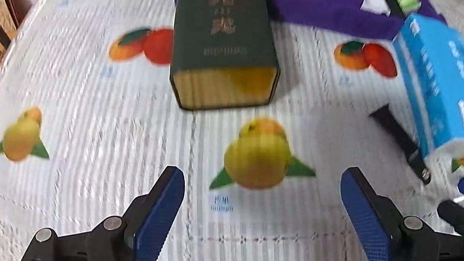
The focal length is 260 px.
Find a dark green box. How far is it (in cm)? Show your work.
Location: (220, 37)
Edges: (172, 41), (273, 38)
Size in the image = sqrt((273 - 172)**2 + (41 - 38)**2) = 101 px
Actual size ~ 7.6 cm
Distance from the camera = focal length * actual size / size in the image = 260 * 7.6 / 101 = 19.6 cm
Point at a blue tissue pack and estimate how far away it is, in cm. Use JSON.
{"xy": [443, 79], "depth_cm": 20.9}
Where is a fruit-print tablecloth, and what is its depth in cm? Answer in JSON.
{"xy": [97, 126], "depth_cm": 20.4}
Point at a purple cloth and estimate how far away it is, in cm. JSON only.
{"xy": [334, 7], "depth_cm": 26.7}
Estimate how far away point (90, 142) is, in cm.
19.5
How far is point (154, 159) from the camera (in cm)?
19.8
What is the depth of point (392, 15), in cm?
29.6
